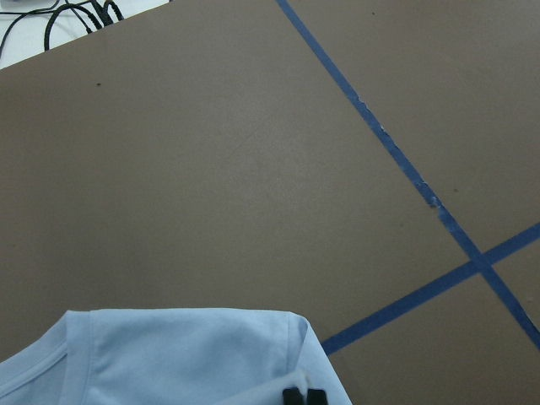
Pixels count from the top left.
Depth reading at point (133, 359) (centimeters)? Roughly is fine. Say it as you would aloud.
twenty-eight centimetres
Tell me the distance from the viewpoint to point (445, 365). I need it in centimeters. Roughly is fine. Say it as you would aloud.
twenty-six centimetres
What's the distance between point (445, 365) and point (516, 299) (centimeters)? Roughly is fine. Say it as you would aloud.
seven centimetres
